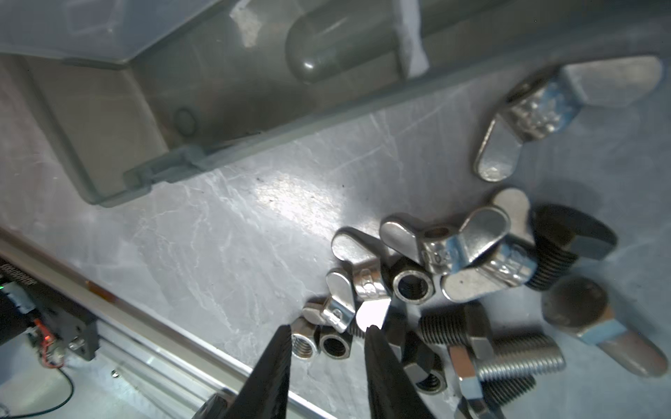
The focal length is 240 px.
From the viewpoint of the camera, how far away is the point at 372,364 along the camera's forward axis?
80 mm

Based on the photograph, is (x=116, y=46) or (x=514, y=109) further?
(x=116, y=46)

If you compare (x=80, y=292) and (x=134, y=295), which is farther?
(x=80, y=292)

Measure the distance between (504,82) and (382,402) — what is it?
11.6cm

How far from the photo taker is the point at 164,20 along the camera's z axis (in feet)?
0.370

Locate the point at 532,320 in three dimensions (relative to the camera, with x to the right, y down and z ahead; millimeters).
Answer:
(106, 57, 122)

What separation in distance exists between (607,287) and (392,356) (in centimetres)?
10.6

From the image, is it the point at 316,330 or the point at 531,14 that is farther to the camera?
the point at 316,330

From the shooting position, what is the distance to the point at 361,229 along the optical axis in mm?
132

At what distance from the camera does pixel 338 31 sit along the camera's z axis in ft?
0.335

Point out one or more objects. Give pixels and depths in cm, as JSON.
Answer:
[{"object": "screws", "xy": [507, 357], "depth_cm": 11.7}, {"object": "nuts", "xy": [304, 343], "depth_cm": 16.0}, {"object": "bench", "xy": [217, 225], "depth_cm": 15.9}]

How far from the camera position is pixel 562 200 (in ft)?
0.336

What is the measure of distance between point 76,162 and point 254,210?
82mm

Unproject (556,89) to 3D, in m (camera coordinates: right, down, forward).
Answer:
(0.078, -0.036, 0.080)

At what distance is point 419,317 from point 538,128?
106 millimetres

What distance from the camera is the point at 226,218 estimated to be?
0.155 m

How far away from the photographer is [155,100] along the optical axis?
137 mm

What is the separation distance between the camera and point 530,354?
0.376 feet
